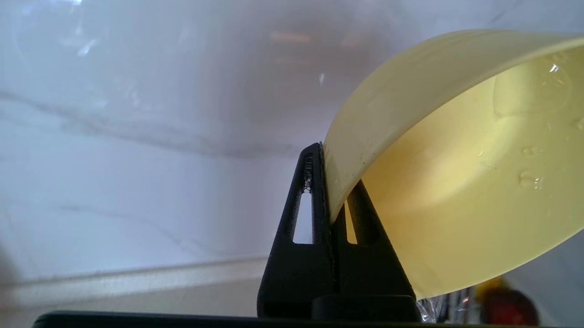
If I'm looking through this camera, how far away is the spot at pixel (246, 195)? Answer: Looks like 17.2 inches.
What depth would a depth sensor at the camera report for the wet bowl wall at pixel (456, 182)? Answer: I'd estimate 6.6 inches.
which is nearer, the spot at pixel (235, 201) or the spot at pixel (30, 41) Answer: That would be the spot at pixel (30, 41).
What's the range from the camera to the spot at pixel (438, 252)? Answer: Depth: 6.3 inches.
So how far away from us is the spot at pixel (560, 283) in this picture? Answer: The depth is 21.3 inches.
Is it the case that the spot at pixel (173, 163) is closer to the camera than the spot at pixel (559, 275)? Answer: yes
